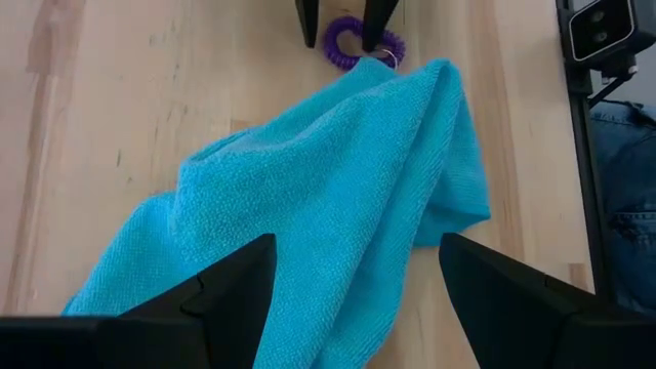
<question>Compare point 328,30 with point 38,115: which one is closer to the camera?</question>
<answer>point 38,115</answer>
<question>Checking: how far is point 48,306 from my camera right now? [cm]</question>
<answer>16.5 centimetres</answer>
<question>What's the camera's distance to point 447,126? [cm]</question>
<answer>19.0 centimetres</answer>
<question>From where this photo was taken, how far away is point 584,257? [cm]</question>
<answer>25.6 centimetres</answer>
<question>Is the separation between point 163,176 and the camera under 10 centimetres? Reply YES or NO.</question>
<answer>NO</answer>
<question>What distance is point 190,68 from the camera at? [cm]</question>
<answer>20.4 centimetres</answer>
